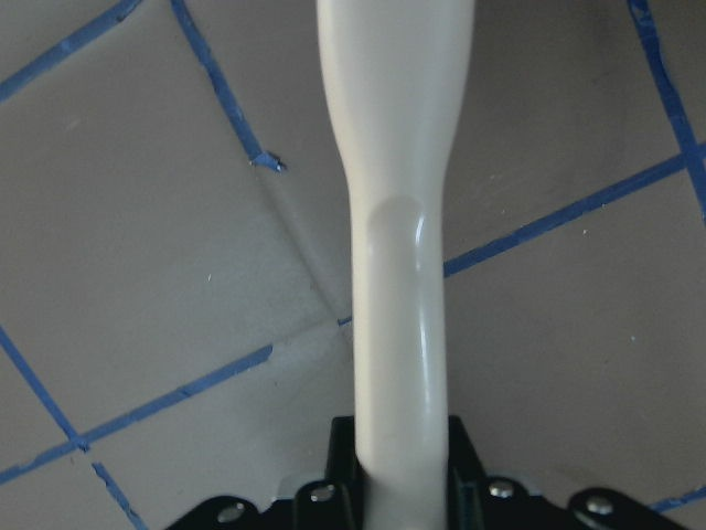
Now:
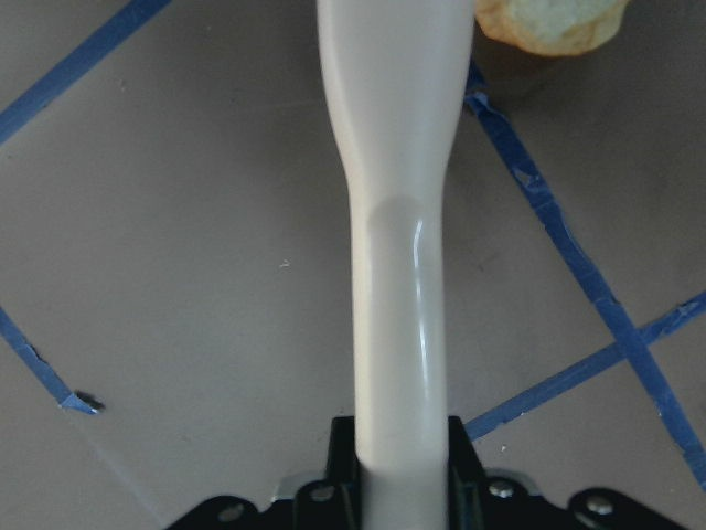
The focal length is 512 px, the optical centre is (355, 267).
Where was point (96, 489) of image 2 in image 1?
[261, 239]
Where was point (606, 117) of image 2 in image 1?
out of view
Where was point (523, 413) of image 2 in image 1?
[603, 204]
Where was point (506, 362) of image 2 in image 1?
[599, 161]
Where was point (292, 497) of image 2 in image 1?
on the gripper
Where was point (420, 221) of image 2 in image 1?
moved
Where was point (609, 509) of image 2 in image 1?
on the gripper
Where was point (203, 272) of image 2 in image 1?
hidden
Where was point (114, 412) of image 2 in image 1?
[290, 173]
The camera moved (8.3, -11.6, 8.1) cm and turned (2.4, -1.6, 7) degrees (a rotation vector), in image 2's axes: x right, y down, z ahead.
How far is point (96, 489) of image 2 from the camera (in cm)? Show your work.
In image 1: (261, 239)
Lens distortion: small
Corrected for the turn = (261, 239) rotated by (-2.4, 1.6, -7) degrees = (274, 271)
Parallax in y = 271 - 489 = -218 px
Pixels from centre = 271 - 267 = 4 px
Depth = (focal length * move down - pixels from centre * move ahead) / parallax = (512 * (-11.6) - 4 * 8.1) / (-218) = (-5939.2 - 32.4) / (-218) = -5971.6 / (-218) = 27.4 cm
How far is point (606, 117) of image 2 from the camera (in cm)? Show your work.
In image 1: out of view, so can't triangulate
Estimated depth: about 20.8 cm
